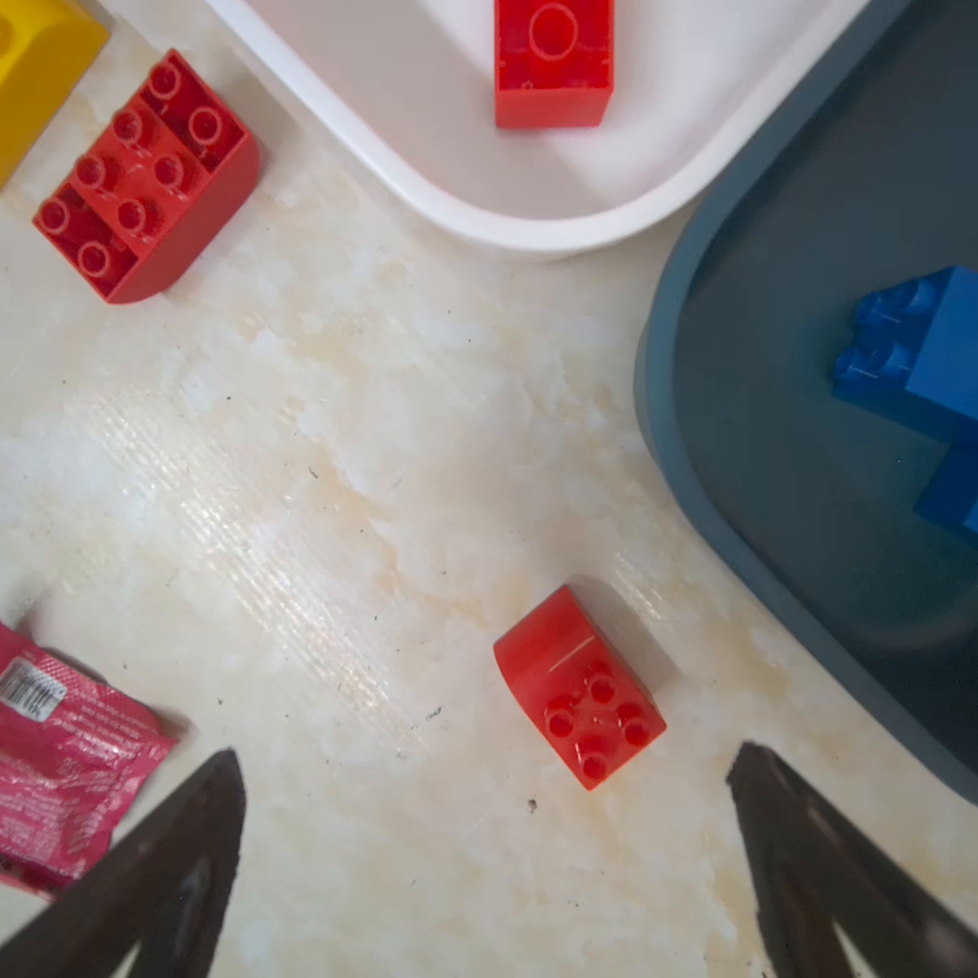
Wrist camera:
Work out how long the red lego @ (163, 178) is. Approx. 0.062 meters
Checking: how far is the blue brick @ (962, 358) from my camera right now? Approx. 0.140 meters
